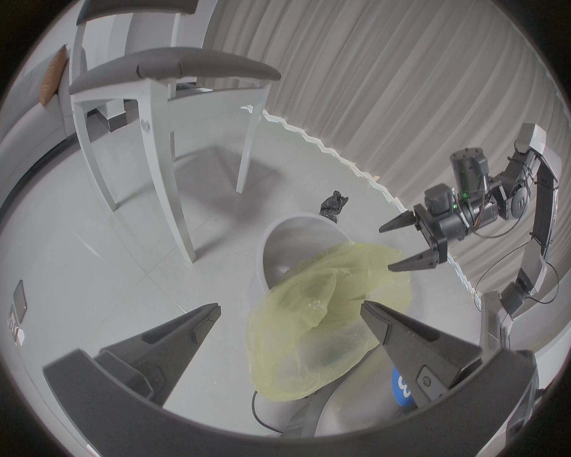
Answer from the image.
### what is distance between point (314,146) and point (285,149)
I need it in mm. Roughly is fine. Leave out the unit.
391

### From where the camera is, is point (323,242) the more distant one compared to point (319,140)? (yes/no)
No.

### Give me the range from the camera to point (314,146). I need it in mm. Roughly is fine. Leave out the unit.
1233

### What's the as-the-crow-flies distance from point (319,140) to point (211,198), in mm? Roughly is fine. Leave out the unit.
1194

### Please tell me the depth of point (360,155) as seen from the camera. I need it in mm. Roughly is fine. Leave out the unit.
1186

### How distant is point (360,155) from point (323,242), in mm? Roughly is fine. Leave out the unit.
1199

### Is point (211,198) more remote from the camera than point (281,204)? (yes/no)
No.

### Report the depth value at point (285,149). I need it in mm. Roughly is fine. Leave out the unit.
988

